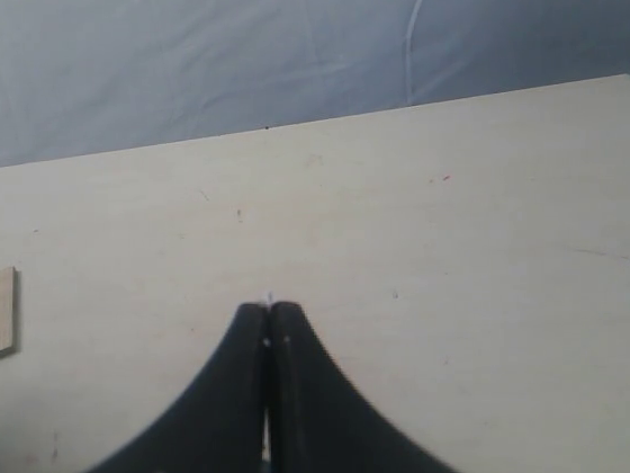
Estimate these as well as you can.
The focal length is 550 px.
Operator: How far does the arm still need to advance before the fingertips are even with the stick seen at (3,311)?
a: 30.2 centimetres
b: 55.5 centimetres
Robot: a
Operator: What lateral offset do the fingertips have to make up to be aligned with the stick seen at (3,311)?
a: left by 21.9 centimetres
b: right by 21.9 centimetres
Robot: a
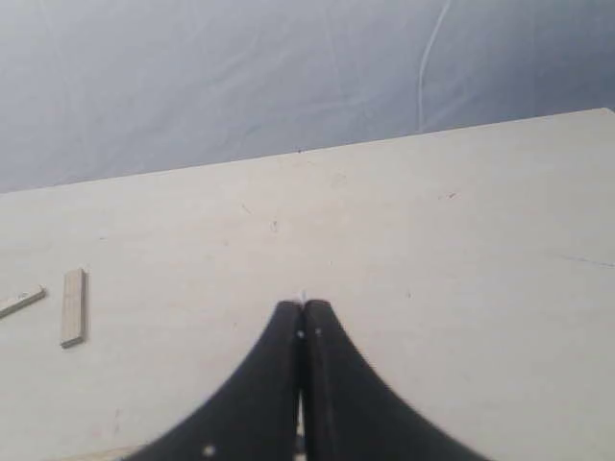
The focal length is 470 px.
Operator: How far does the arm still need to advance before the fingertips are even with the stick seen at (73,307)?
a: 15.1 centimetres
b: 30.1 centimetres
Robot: b
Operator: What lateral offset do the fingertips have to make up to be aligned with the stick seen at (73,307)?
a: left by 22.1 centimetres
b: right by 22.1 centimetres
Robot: a
